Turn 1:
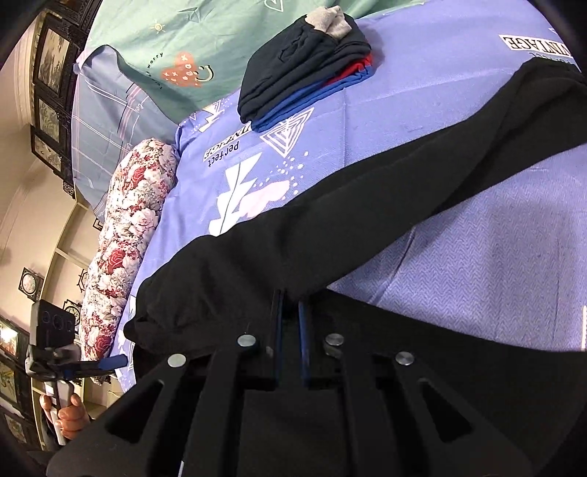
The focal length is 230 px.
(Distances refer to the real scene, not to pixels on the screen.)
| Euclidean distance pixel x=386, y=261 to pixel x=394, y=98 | 18.6 cm |
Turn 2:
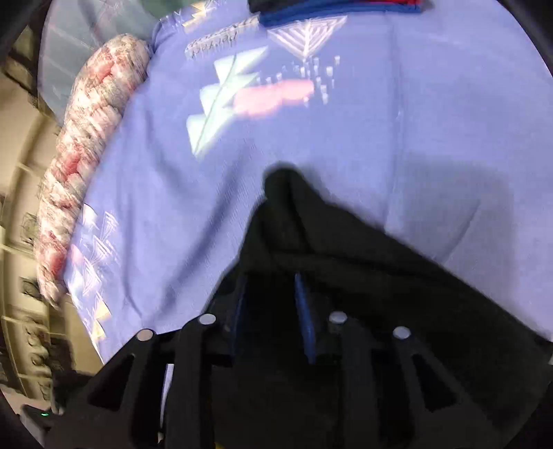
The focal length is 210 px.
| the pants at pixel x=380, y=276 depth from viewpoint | 9.4 cm |
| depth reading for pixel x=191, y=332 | 6.6 cm |
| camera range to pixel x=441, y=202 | 9.0 cm |
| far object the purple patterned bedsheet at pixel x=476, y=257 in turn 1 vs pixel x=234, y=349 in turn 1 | the purple patterned bedsheet at pixel x=476, y=257 in turn 1 |
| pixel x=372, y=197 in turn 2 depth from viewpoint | 11.1 cm |
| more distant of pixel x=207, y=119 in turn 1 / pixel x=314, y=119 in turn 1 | pixel x=207, y=119 in turn 1 |
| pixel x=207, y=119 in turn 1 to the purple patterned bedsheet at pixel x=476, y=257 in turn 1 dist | 69.2 cm |
